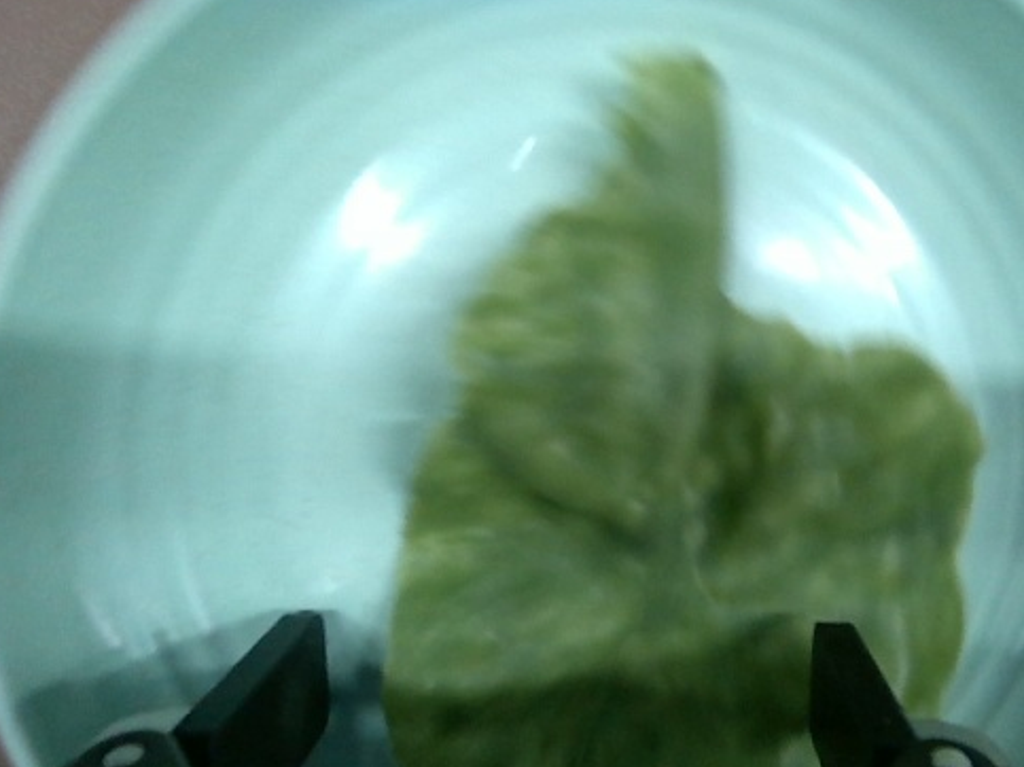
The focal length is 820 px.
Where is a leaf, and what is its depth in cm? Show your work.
Pixel: (679, 575)
Edge pixels: (431, 439), (972, 490)
Apparent span = sqrt((972 - 431)**2 + (490 - 439)**2) = 543 px
Actual span ~ 10.4 cm
Distance from the camera = focal length * actual span / apparent span = 820 * 10.4 / 543 = 15.7 cm
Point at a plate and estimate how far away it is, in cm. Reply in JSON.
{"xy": [130, 365], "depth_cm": 13.3}
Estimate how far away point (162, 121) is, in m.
0.136
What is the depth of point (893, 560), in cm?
15.4
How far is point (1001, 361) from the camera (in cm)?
16.4
